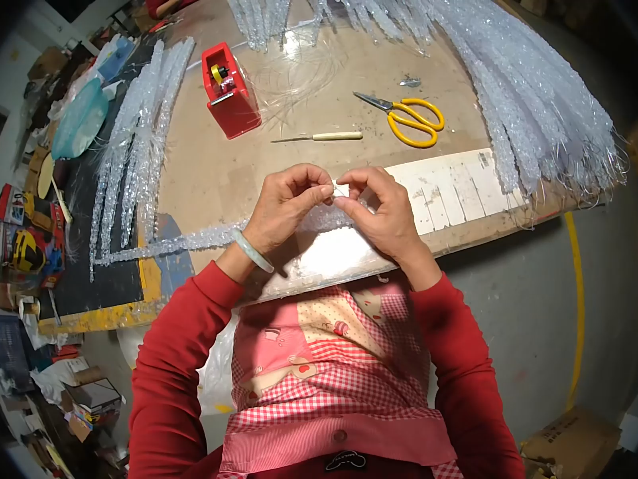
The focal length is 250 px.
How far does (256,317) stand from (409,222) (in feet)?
1.11

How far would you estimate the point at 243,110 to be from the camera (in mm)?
352

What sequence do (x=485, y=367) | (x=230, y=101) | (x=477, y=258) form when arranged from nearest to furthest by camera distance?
(x=485, y=367), (x=230, y=101), (x=477, y=258)

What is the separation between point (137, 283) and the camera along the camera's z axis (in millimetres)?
384

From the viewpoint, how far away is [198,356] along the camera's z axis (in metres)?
0.26

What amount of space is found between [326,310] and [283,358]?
135 mm

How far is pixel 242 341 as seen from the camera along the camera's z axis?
45.7cm

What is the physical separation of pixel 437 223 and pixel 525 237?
103.9 centimetres

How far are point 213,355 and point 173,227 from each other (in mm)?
390

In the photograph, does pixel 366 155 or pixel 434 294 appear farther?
pixel 366 155

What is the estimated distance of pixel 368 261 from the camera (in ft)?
1.12

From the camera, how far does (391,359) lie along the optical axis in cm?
40.2

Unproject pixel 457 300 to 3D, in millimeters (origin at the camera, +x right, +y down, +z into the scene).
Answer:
(188, 83, 288)

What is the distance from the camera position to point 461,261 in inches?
35.65

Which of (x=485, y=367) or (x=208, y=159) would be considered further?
(x=208, y=159)

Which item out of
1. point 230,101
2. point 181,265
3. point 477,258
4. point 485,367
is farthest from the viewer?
point 477,258

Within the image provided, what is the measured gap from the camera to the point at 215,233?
35.1 centimetres

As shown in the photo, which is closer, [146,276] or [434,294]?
[434,294]

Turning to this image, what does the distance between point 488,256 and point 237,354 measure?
3.478 ft

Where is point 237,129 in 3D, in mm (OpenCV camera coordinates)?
(-143, -195, 385)

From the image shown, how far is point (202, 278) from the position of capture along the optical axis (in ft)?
0.87

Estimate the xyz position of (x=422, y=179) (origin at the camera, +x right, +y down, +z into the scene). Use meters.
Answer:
(0.160, -0.093, 0.348)

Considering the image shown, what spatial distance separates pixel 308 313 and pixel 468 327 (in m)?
0.31
